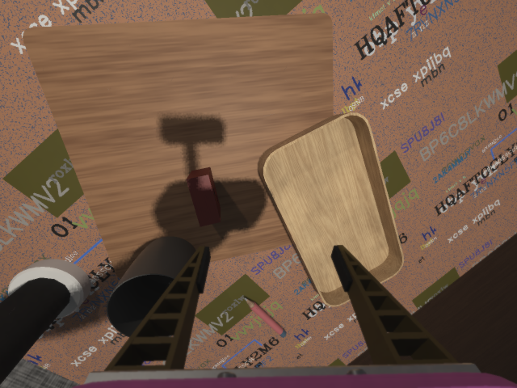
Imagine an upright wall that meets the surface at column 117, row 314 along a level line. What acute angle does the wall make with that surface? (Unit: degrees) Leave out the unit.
0
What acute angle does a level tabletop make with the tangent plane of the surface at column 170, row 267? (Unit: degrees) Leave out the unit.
89
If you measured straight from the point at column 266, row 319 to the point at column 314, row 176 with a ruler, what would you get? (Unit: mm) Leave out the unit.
282
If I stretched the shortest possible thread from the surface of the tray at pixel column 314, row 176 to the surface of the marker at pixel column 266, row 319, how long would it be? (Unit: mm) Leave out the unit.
102
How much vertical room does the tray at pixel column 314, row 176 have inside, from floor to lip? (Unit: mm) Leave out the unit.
32
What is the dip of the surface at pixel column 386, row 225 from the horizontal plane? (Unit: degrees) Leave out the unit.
89
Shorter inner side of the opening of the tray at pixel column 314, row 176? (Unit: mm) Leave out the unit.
162
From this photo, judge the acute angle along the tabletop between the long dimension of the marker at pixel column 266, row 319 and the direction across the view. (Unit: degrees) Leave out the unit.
53
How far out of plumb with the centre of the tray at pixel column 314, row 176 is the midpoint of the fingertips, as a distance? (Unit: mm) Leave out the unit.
182
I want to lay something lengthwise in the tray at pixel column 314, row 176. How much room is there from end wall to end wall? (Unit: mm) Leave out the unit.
307
